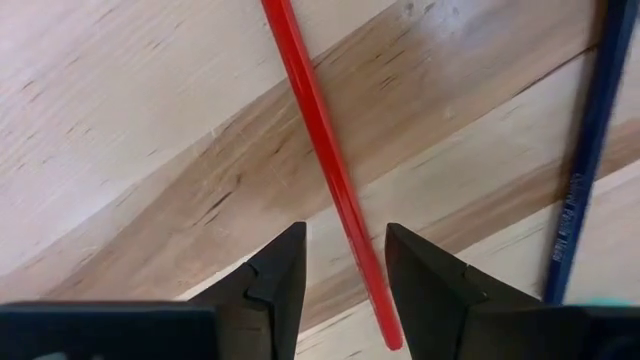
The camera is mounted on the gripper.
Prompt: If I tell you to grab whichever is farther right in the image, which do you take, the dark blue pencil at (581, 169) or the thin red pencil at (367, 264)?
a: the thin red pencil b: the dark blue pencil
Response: b

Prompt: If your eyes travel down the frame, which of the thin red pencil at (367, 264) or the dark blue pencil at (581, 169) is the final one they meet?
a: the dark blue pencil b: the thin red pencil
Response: b

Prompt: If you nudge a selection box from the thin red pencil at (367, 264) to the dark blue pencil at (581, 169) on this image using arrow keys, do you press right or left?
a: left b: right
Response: b

